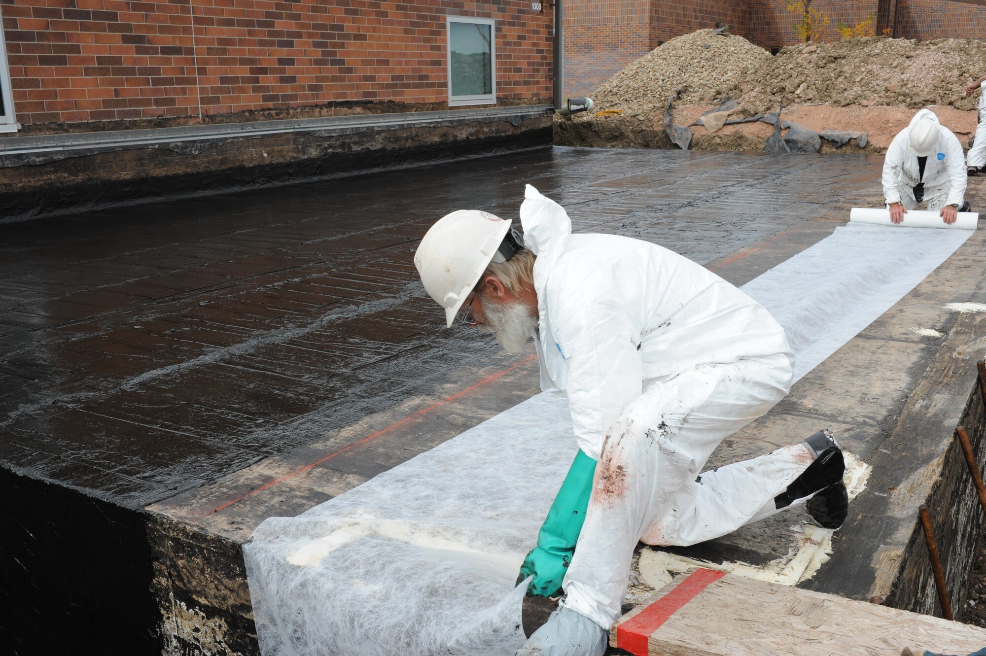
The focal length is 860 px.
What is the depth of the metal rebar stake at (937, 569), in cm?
286.3
